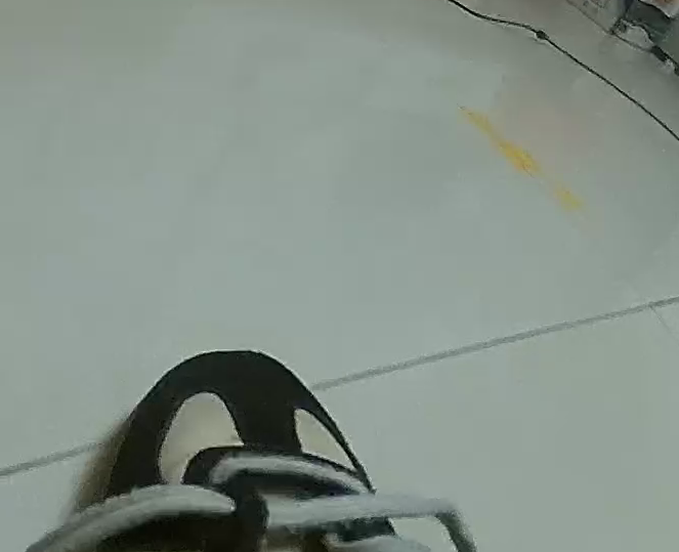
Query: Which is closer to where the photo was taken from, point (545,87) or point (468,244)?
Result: point (468,244)
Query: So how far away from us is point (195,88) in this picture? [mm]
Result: 525
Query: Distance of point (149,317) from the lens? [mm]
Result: 334
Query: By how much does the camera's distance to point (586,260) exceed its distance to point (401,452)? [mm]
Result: 274
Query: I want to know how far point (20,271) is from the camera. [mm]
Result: 322
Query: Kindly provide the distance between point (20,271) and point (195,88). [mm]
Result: 244
